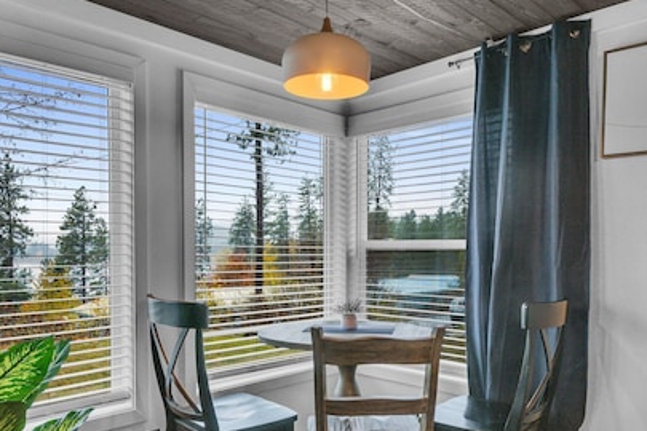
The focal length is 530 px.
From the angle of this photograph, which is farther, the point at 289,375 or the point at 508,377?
the point at 289,375

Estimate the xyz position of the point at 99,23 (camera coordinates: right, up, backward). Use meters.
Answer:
(-1.00, 0.85, -2.49)

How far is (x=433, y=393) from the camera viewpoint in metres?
1.77

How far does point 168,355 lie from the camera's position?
8.58 ft

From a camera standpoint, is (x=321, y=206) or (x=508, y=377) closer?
(x=508, y=377)

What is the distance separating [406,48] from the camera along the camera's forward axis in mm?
2989

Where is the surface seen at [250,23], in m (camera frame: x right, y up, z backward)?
(-0.36, 0.93, -2.69)

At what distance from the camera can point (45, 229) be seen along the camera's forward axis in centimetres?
234

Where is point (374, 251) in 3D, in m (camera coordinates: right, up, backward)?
(0.35, -0.25, -3.58)

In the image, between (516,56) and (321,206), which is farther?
(321,206)

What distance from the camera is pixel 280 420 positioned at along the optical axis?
2.23 metres

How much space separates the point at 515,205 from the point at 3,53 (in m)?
2.32

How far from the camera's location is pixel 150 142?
263cm

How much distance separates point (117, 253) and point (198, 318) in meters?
0.73

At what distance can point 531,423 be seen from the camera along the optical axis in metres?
2.14

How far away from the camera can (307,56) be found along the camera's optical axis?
1.87 meters

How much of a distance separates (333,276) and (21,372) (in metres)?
2.24

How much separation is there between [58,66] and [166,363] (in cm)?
139

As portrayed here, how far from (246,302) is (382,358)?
1483 millimetres

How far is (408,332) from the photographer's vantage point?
8.56ft

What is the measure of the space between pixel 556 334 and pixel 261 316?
5.34 ft
